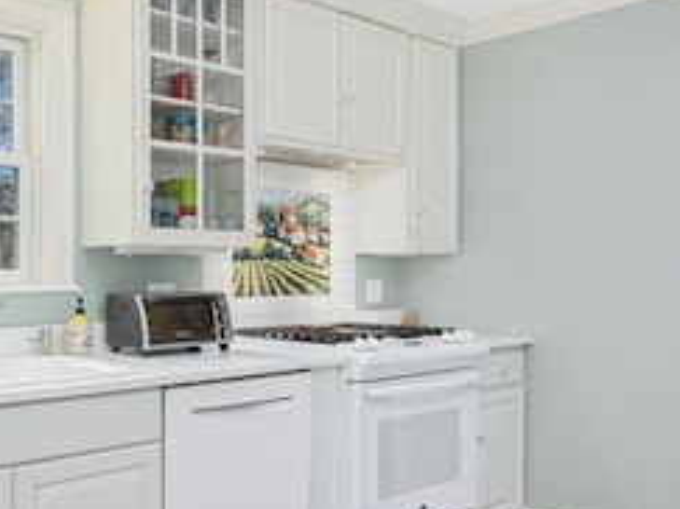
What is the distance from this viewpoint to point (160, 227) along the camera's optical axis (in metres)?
2.70

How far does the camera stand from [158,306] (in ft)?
8.69

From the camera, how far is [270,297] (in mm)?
3529

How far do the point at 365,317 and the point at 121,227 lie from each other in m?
1.65

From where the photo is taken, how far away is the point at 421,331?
3.52 m

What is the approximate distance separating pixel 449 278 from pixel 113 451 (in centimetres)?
233

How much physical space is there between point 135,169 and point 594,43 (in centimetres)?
210

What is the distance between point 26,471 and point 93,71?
1.47 m

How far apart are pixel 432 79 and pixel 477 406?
153 centimetres

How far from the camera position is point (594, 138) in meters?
3.66

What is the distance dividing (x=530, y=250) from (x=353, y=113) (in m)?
1.04

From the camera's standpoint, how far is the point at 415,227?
12.5 feet

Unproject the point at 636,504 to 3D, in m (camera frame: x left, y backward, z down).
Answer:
(-1.14, -3.47, 1.02)

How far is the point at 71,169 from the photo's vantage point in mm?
2692

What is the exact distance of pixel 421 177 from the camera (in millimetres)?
3843

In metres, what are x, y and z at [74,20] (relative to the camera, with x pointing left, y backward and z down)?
(0.95, -2.72, -0.83)

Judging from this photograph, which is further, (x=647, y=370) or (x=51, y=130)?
(x=647, y=370)

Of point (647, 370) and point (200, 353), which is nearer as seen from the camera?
point (200, 353)

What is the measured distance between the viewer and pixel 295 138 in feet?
10.5

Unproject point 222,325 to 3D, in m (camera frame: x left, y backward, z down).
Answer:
(0.43, -2.81, 0.26)

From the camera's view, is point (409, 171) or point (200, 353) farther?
point (409, 171)
